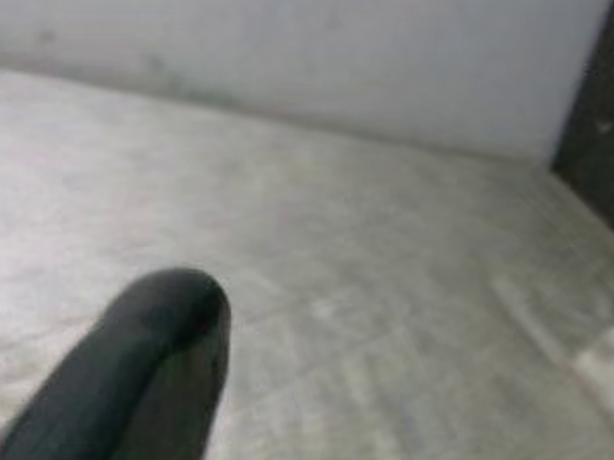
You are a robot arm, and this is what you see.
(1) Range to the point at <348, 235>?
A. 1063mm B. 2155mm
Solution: A. 1063mm
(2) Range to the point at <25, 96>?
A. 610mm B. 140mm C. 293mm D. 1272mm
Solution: D. 1272mm
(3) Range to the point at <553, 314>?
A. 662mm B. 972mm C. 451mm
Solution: B. 972mm
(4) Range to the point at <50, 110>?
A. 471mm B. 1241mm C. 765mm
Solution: B. 1241mm
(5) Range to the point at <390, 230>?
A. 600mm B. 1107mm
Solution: B. 1107mm
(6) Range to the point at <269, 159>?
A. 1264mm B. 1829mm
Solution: A. 1264mm
